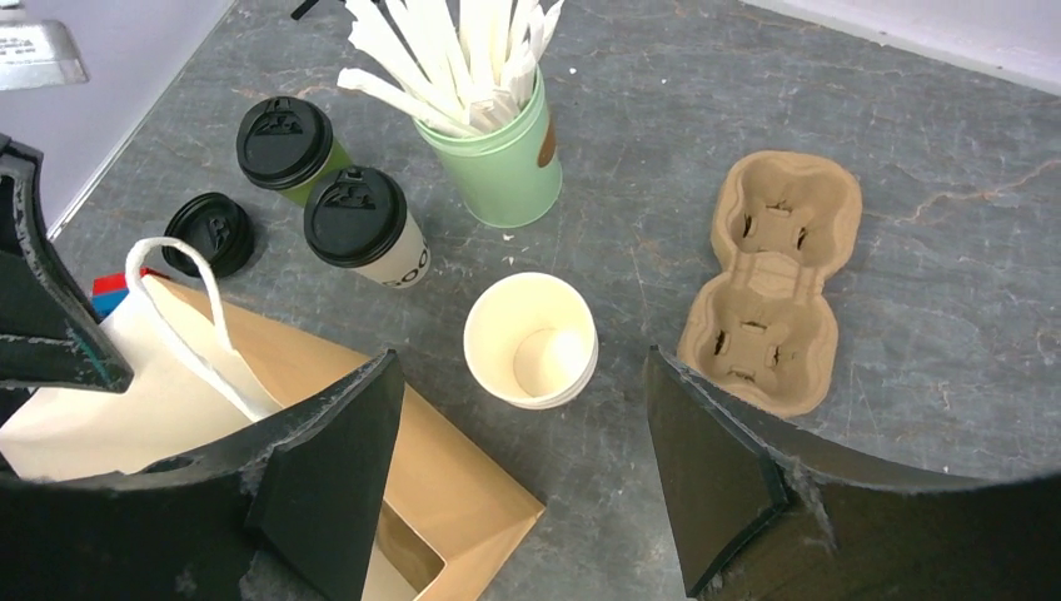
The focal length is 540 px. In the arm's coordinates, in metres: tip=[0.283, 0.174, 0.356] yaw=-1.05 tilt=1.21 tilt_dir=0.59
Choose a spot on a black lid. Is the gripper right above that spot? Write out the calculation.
Black lid: pixel (285, 128)
Going straight down, the gripper lands at: (590, 443)
Error right in the picture ≈ -0.259 m
Error up in the picture ≈ 0.271 m
Picture right, in the arm's axes = (cos(yaw), sin(yaw)) = (cos(-1.05), sin(-1.05)) = (0.498, -0.867)
Picture up, in the arm's axes = (-sin(yaw), cos(yaw)) = (0.867, 0.498)
Move = error right * picture right + error up * picture up = -0.259 * (0.498, -0.867) + 0.271 * (0.867, 0.498) = (0.106, 0.360) m
New position = tip + move = (0.283, 0.174) + (0.106, 0.360) = (0.389, 0.534) m
Distance to move = sqrt(0.106^2 + 0.360^2) = 0.375 m
Lined up (within 0.02 m)? 0.375 >= 0.02, so no
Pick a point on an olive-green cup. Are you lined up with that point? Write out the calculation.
Olive-green cup: pixel (502, 163)
Going straight down, the gripper lands at: (590, 443)
Error right in the picture ≈ -0.056 m
Error up in the picture ≈ 0.211 m
Picture right, in the arm's axes = (cos(yaw), sin(yaw)) = (cos(-1.05), sin(-1.05)) = (0.498, -0.867)
Picture up, in the arm's axes = (-sin(yaw), cos(yaw)) = (0.867, 0.498)
Move = error right * picture right + error up * picture up = -0.056 * (0.498, -0.867) + 0.211 * (0.867, 0.498) = (0.155, 0.154) m
New position = tip + move = (0.283, 0.174) + (0.155, 0.154) = (0.438, 0.328) m
Distance to move = sqrt(0.155^2 + 0.154^2) = 0.218 m
Lined up (within 0.02 m)? 0.218 >= 0.02, so no
